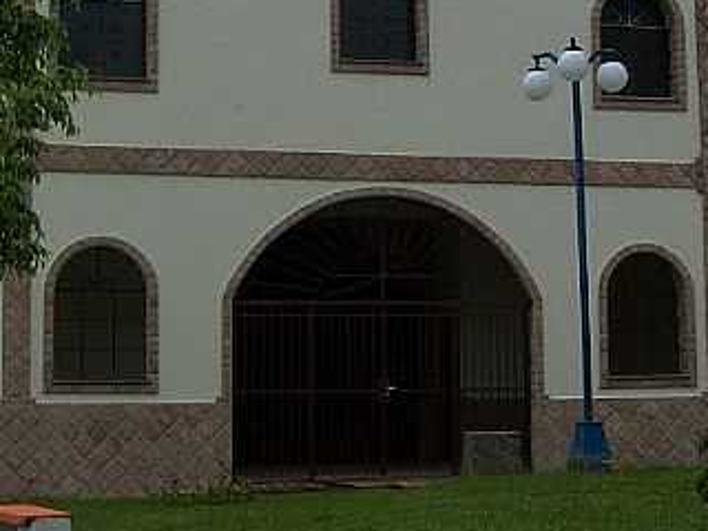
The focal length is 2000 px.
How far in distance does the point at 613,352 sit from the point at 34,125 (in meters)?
14.3

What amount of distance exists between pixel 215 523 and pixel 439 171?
7.89 meters

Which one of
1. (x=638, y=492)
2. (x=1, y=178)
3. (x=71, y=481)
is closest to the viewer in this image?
(x=1, y=178)

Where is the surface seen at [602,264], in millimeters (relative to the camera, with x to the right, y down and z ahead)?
(3080, -15, 24802)

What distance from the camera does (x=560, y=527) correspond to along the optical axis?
15871 mm

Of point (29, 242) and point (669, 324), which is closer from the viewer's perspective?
point (29, 242)

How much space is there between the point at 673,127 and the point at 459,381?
420cm

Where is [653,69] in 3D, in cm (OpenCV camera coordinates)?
(384, -250, 2551)

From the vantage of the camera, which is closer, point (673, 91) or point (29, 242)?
point (29, 242)

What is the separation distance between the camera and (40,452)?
2277 cm

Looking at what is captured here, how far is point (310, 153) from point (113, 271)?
2725mm

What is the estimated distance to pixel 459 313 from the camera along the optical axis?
25.3 metres

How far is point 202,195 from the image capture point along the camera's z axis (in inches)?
930

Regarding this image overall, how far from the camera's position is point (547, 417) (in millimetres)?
24517

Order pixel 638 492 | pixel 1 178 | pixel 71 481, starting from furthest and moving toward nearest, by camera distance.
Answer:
pixel 71 481
pixel 638 492
pixel 1 178

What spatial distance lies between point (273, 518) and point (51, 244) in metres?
6.36

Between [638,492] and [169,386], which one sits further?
[169,386]

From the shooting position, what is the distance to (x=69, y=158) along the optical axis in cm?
2307

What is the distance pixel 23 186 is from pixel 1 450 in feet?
36.9

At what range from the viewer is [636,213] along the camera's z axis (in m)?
25.0

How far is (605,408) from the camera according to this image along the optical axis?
24.7 meters

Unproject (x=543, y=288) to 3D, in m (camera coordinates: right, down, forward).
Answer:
(2.32, 0.28, 24.59)

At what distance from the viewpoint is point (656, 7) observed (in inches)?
1009
